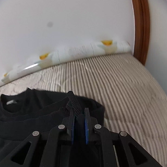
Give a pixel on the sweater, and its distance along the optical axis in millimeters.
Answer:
(30, 105), 155 millimeters

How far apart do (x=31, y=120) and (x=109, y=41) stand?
351 millimetres

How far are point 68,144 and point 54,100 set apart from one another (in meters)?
0.119

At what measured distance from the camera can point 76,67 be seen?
0.265 metres

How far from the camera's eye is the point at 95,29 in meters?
0.272

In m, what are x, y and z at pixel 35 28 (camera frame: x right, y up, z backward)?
(-0.177, 0.212, -0.229)

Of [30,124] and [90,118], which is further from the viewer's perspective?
[30,124]

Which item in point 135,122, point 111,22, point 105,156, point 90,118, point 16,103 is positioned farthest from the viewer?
point 111,22

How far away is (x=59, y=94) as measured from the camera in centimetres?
17.8

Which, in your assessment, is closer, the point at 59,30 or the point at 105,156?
the point at 105,156

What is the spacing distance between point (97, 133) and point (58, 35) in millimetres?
321

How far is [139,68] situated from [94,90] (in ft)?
0.564

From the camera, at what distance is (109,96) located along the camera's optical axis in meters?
0.172

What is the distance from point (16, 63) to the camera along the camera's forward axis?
29.5cm

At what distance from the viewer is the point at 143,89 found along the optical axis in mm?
171

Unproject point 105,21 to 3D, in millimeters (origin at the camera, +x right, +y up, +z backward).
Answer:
(87, 238, -251)

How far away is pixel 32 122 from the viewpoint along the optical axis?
127mm

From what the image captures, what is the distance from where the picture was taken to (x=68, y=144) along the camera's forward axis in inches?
2.27
